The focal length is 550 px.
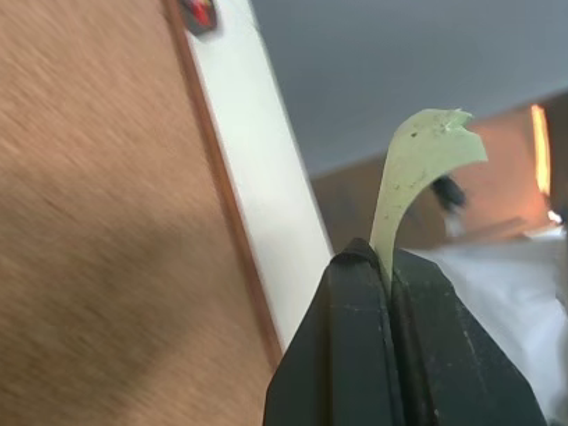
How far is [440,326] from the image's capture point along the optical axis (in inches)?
2.70

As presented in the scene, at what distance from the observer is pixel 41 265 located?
0.432 feet

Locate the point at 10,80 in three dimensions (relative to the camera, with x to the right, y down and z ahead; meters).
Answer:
(-0.068, -0.033, 0.143)

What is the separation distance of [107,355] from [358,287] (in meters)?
0.092

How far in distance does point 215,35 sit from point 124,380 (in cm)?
32.1

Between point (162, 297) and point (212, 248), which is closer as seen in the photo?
point (162, 297)

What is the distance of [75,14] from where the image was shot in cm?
18.8

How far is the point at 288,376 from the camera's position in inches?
2.60

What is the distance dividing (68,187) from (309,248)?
41.4 cm

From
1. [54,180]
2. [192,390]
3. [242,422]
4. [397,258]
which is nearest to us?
[397,258]

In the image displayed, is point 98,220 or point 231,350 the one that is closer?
point 98,220

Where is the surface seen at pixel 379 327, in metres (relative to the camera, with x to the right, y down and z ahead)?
(0.012, 0.015, 0.069)

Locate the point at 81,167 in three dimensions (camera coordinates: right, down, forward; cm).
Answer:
(-5.7, -1.3, 16.1)

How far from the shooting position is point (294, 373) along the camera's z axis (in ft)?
0.217

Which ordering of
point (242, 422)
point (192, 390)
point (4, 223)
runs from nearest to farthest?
point (4, 223) → point (192, 390) → point (242, 422)

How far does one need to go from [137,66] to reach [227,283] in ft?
0.320

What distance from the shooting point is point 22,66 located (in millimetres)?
150

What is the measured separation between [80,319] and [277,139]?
413 mm

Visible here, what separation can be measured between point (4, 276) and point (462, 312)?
96mm

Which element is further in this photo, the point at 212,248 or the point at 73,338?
the point at 212,248

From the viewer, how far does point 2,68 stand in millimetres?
142

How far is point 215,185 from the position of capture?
0.881 ft

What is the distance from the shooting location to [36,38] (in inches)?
6.33
